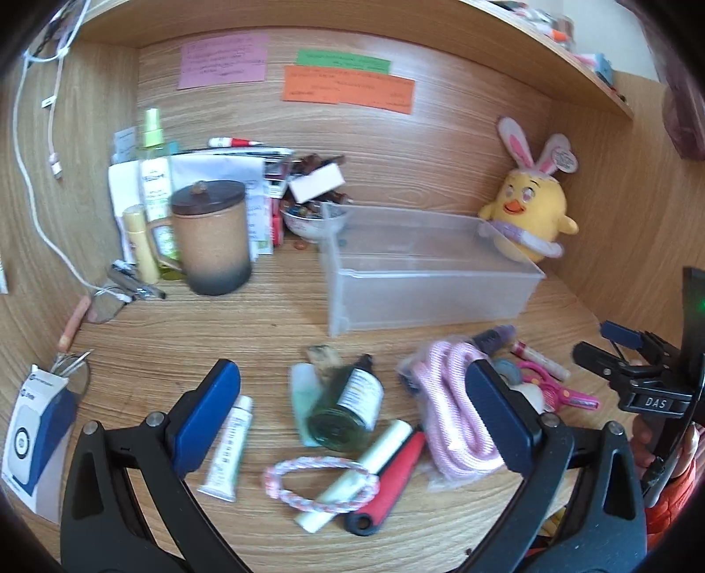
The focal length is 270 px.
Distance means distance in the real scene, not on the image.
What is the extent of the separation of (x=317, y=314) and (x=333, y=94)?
33.5 centimetres

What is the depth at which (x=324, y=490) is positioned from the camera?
0.145 meters

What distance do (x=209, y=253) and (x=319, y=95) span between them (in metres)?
0.294

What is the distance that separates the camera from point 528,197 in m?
0.378

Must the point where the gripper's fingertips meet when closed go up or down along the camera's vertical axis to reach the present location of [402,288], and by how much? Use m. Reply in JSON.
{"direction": "up", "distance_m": 0.032}

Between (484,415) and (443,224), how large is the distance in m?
0.346

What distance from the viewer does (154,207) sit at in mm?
238

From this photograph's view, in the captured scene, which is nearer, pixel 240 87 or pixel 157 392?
pixel 157 392

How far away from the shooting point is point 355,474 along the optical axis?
145 mm

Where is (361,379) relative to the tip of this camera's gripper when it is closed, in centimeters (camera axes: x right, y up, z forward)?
(0.6, -3.0, 4.8)

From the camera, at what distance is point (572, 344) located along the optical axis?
282 mm

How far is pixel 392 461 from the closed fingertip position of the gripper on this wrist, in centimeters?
9.5

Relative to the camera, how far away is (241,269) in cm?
29.3

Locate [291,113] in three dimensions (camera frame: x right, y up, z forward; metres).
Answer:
(-0.095, 0.270, 0.355)

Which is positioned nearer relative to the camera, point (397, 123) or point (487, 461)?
point (487, 461)

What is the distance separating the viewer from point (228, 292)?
0.958ft

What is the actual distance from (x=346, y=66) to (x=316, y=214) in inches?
9.77

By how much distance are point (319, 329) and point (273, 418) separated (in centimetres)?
10.6

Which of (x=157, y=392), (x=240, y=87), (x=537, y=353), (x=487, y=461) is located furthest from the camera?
(x=240, y=87)

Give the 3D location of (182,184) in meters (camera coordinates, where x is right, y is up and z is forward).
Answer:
(-0.206, 0.122, 0.265)

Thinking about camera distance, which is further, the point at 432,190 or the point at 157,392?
the point at 432,190

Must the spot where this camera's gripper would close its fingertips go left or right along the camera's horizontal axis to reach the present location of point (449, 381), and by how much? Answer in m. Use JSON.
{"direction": "right", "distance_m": 0.076}

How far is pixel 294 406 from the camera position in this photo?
0.189 meters

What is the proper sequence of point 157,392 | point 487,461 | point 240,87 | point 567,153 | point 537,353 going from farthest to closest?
point 567,153 → point 240,87 → point 537,353 → point 157,392 → point 487,461

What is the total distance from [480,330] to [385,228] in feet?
0.624

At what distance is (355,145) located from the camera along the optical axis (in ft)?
1.333

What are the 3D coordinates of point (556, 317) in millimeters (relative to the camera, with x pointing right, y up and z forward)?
(313, -50, 329)
